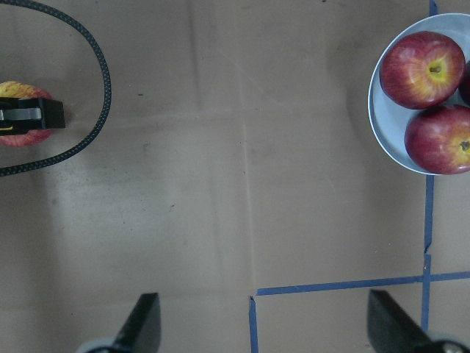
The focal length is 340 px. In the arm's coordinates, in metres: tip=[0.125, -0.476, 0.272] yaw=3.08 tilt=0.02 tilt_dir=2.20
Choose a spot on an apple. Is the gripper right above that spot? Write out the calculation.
Apple: pixel (423, 68)
Going straight down, the gripper lands at: (244, 197)
Offset right in the picture ≈ 0.177 m
Offset up in the picture ≈ 0.139 m
Picture right, in the arm's axes = (cos(yaw), sin(yaw)) = (cos(3.08), sin(3.08)) = (-0.998, 0.062)
Picture up, in the arm's axes = (-sin(yaw), cos(yaw)) = (-0.062, -0.998)
Move = offset right × picture right + offset up × picture up = 0.177 × (-0.998, 0.062) + 0.139 × (-0.062, -0.998) = (-0.185, -0.128) m
Target = tip + move = (0.125, -0.476) + (-0.185, -0.128) = (-0.060, -0.604) m
Distance to move = √((-0.185)² + (-0.128)²) = 0.225 m
Lined up (within 0.02 m)? 0.225 ≥ 0.02, so no
